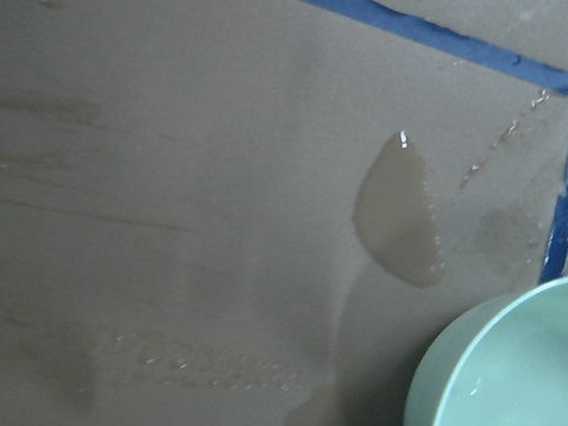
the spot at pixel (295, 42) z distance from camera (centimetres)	21.4
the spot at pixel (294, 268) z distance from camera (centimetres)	20.9
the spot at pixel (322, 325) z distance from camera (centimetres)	20.9
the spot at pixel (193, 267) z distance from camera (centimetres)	20.1
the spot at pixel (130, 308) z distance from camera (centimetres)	19.6
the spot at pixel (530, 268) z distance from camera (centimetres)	22.8
